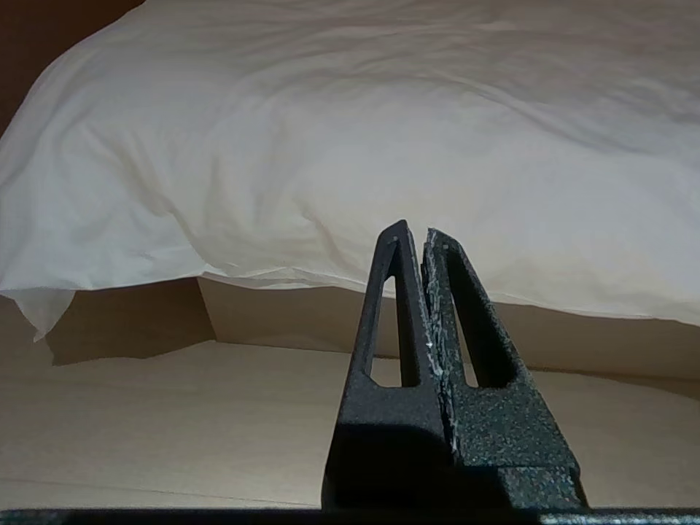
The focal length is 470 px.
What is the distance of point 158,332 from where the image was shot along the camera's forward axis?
1.069 meters

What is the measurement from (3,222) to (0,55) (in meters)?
1.147

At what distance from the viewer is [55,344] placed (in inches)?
41.57

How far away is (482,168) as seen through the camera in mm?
599

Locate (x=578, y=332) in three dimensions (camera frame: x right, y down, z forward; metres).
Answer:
(0.451, 0.138, 0.893)

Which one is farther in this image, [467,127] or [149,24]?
[149,24]

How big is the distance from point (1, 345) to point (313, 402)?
0.689 meters

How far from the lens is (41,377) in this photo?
3.280 ft

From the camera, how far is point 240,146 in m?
0.623

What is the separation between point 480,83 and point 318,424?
667 mm

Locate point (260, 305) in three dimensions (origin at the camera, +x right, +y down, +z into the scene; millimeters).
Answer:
(-175, 87, 953)

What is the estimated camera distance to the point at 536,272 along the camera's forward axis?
63.0cm

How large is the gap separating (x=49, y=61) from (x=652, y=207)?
186.9 cm

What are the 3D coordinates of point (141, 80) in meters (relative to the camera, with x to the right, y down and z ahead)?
(-0.280, -0.245, 0.657)

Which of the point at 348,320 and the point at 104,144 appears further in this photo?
the point at 348,320

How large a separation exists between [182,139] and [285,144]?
0.134m

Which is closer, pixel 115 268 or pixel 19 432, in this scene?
pixel 115 268

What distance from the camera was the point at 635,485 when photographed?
808 millimetres

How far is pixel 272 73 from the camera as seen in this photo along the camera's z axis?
2.189 ft

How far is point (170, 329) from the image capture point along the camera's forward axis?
107.8cm

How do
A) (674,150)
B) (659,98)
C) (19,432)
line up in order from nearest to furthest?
(674,150) < (659,98) < (19,432)

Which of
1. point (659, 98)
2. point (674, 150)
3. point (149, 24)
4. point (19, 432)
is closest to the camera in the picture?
point (674, 150)

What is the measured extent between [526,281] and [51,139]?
67.3cm
